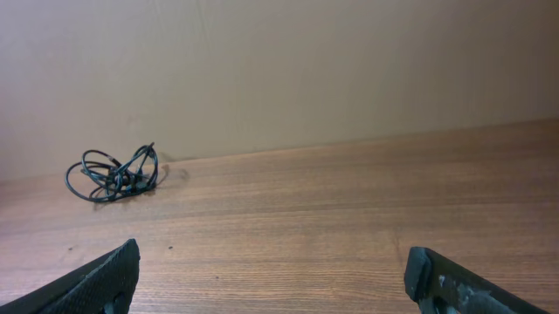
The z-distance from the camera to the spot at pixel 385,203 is 40.7 cm.
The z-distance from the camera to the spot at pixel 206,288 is 32.4 cm.
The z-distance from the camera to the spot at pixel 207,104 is 62.5 cm.
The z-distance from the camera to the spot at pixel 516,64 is 51.4 cm.
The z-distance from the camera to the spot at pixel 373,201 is 41.6 cm.
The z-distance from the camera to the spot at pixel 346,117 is 60.0 cm.
